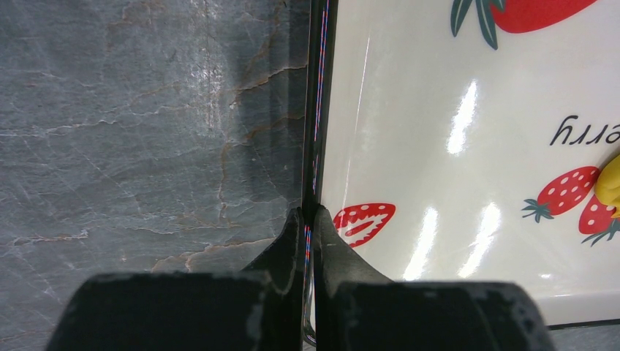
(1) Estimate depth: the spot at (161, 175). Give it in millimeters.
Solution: ~141 millimeters
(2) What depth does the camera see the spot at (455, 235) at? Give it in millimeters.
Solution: ~187 millimeters
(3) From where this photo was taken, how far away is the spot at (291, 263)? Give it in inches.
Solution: ~3.3 inches
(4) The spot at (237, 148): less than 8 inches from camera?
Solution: Yep
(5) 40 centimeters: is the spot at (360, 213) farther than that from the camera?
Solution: Nope
